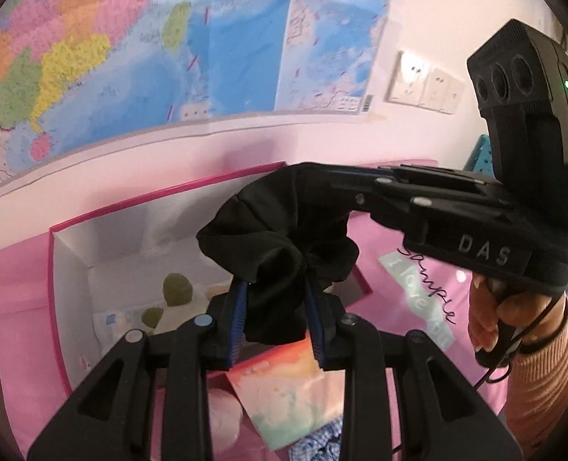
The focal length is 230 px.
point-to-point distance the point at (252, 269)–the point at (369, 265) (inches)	10.1
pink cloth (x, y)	(373, 242)
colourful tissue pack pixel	(292, 396)
